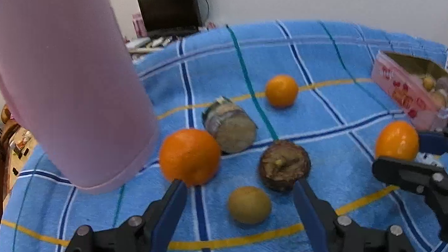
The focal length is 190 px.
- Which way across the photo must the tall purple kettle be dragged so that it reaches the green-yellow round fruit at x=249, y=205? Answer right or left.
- Right.
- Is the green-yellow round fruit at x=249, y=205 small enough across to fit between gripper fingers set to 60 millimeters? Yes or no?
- Yes.
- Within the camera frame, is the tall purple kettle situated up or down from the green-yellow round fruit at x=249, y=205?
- Up.
